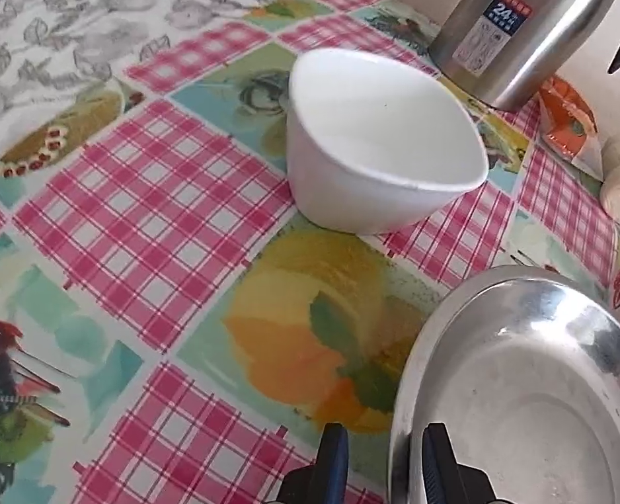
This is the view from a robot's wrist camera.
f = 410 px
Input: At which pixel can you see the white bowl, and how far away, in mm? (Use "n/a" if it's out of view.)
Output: (383, 141), 267 millimeters
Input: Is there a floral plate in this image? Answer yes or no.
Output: no
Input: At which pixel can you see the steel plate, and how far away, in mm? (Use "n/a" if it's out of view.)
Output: (541, 439), 166 millimeters
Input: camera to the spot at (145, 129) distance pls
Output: The spot at (145, 129) sits about 233 millimeters away.
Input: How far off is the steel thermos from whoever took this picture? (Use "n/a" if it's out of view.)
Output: Looks like 291 millimeters.
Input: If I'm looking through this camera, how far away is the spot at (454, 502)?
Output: The spot at (454, 502) sits about 70 millimeters away.
